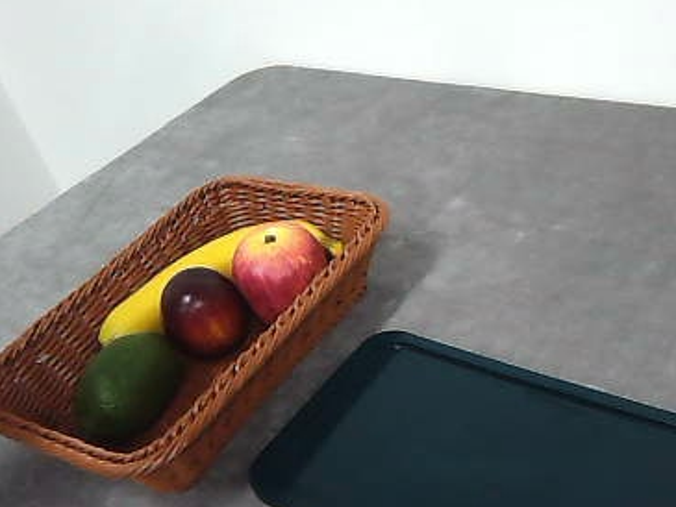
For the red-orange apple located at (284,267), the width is 7 cm.
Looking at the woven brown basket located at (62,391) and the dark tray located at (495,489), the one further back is the woven brown basket.
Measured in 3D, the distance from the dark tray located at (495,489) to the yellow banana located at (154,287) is 31 cm.
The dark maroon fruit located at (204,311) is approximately 6 cm in width.
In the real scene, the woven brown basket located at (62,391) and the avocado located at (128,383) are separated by 8 cm, point to point.
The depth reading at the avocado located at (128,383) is 56 cm.
